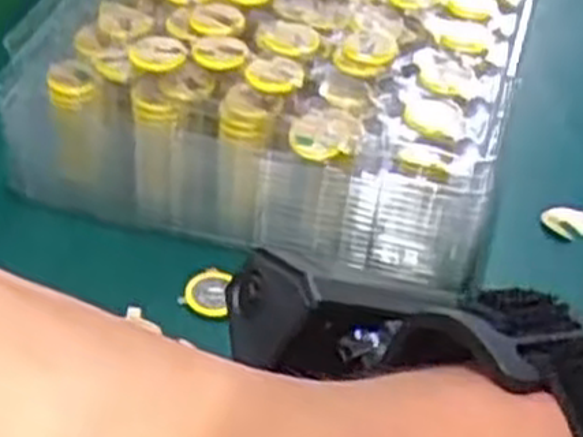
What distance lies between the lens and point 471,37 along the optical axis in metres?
0.360

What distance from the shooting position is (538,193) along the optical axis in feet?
1.300

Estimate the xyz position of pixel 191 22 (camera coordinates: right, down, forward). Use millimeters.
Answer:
(-35, -69, 357)

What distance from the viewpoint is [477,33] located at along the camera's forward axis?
365 mm

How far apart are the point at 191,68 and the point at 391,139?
0.071 metres

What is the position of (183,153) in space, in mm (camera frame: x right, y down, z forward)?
(-37, -22, 343)

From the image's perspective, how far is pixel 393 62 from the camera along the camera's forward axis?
34.8 centimetres

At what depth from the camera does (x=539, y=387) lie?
187 mm

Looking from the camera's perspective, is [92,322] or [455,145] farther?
[455,145]

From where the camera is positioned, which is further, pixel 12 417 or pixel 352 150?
pixel 352 150

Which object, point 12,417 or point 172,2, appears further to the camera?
point 172,2

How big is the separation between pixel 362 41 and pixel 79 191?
0.372 ft

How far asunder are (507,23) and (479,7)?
0.039ft

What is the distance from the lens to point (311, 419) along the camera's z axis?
0.534 feet

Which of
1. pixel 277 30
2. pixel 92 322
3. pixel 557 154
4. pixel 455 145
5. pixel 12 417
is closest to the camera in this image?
pixel 12 417

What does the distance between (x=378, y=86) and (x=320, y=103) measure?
0.022 m

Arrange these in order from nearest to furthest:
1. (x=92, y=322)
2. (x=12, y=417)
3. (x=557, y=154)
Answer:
(x=12, y=417) < (x=92, y=322) < (x=557, y=154)

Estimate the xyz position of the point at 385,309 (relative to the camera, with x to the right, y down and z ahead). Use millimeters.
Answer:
(22, 21, 231)

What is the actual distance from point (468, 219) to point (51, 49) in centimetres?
15.5

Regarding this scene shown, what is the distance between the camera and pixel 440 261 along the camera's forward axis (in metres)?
0.346

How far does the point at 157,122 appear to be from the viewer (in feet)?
1.121

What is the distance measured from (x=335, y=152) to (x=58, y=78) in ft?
0.331

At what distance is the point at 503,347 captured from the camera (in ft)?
0.625
